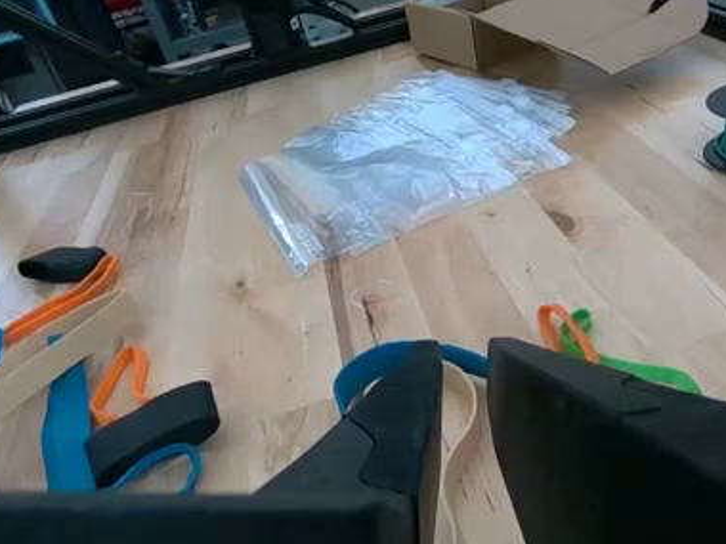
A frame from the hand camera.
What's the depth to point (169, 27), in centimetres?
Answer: I'd say 264.8 centimetres.
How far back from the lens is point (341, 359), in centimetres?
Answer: Roughly 29.5 centimetres.
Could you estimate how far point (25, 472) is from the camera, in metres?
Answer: Close to 0.289 metres.
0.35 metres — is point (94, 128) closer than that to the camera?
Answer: no
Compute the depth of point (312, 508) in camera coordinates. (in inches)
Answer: It's 1.4 inches away.
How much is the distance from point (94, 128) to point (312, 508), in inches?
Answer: Estimated: 28.5 inches.
